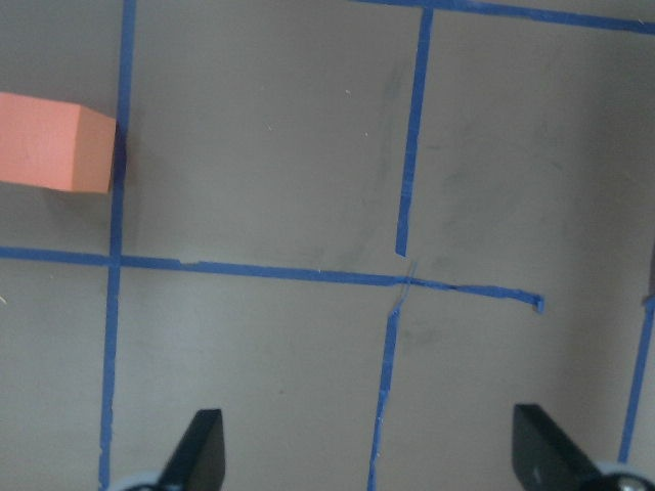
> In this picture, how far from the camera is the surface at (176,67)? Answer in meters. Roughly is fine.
around 0.38m
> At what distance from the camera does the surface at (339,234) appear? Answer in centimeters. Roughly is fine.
around 41cm
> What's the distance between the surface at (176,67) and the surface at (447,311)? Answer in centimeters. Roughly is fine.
around 31cm
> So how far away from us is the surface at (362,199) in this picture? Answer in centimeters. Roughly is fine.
around 40cm
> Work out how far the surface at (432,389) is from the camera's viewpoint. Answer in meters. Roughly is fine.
around 0.43m
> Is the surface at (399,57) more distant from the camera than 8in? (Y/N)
Y
